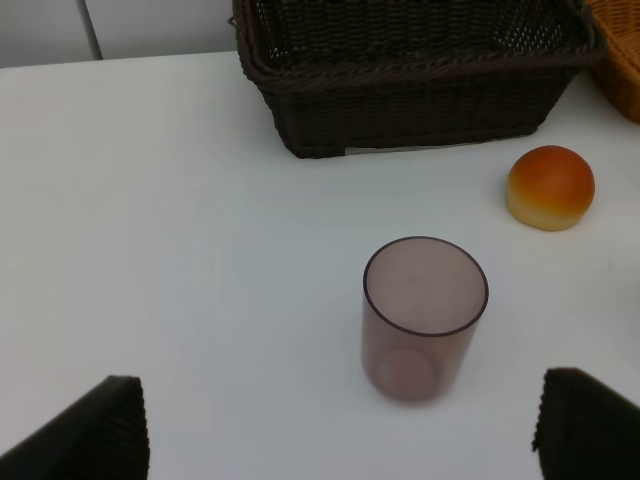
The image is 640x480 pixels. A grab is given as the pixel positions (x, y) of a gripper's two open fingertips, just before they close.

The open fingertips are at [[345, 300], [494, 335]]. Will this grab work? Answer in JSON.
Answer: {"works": true}

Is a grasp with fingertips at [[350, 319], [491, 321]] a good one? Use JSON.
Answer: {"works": true}

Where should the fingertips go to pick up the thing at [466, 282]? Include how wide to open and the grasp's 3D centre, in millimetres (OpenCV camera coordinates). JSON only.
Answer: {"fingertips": [[345, 291], [497, 328]], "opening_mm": 90, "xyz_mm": [59, 42, 357]}

